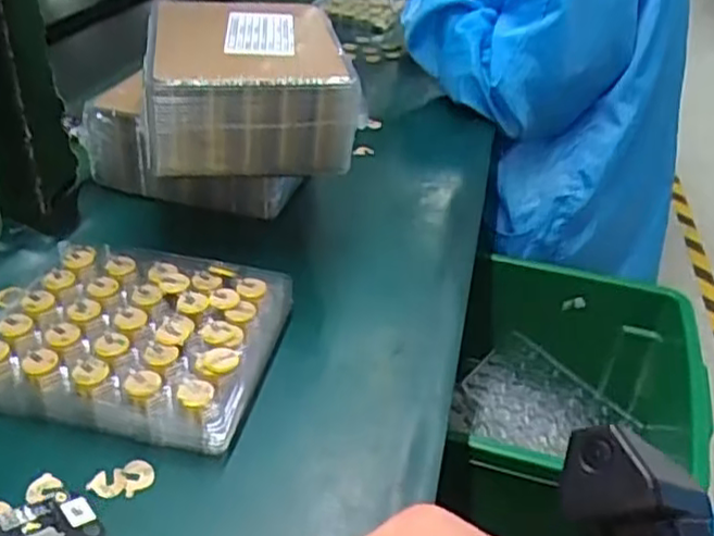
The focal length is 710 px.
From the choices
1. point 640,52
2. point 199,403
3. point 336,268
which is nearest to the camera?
point 199,403

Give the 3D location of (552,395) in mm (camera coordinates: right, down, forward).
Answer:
(212, 138, 786)

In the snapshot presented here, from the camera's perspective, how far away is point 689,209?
7.288 feet

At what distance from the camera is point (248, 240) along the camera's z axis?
22.59 inches

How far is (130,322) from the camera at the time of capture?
0.43 metres

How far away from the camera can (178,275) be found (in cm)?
46.2

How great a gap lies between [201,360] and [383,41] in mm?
739

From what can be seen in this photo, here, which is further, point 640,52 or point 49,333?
point 640,52

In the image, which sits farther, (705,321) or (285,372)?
(705,321)

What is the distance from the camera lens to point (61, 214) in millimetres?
534

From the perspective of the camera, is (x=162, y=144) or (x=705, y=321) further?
(x=705, y=321)

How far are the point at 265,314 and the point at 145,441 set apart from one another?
0.12 meters

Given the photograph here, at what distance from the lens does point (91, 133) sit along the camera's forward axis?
22.65 inches

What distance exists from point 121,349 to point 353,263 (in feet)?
0.68

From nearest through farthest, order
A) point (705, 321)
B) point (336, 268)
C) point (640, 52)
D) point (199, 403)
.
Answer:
point (199, 403) < point (336, 268) < point (640, 52) < point (705, 321)

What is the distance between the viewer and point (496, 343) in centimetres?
84.0

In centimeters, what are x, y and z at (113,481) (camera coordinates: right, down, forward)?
(-12.6, 11.0, 36.0)

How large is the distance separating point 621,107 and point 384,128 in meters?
0.29

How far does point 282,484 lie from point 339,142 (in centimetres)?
23.8

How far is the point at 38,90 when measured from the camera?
0.48 m

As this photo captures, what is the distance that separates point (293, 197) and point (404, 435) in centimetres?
25.9

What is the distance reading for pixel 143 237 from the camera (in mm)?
568

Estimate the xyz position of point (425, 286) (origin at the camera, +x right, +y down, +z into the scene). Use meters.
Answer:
(0.052, 0.014, 0.546)
